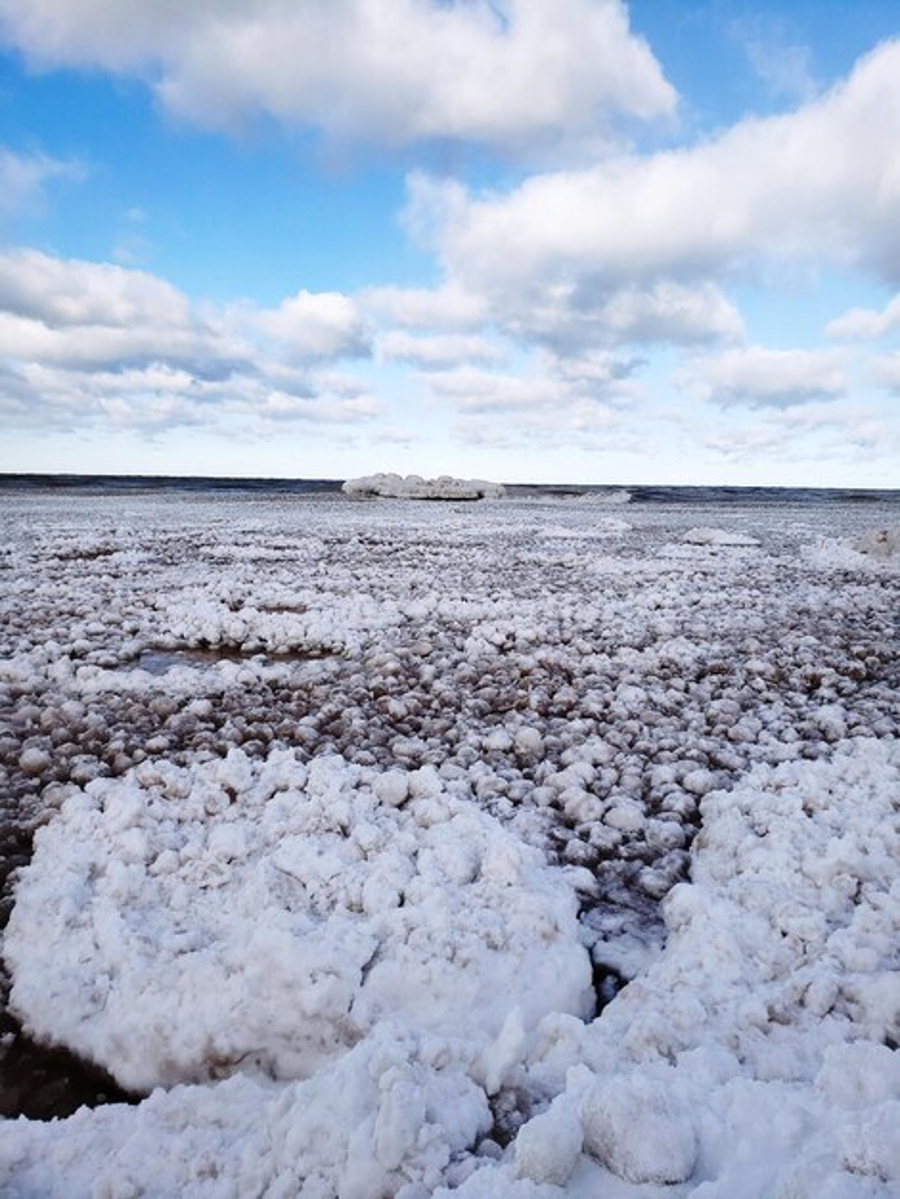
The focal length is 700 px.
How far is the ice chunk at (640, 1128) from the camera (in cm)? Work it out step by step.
Endpoints: (583, 1131), (695, 1132)
Physical size ≈ 22.1 cm
Size in pixels = √((695 − 583)² + (1132 − 1131)²) = 112 px
Depth = focal length × physical size / size in pixels = 700 × 22.1 / 112 = 138.1 cm
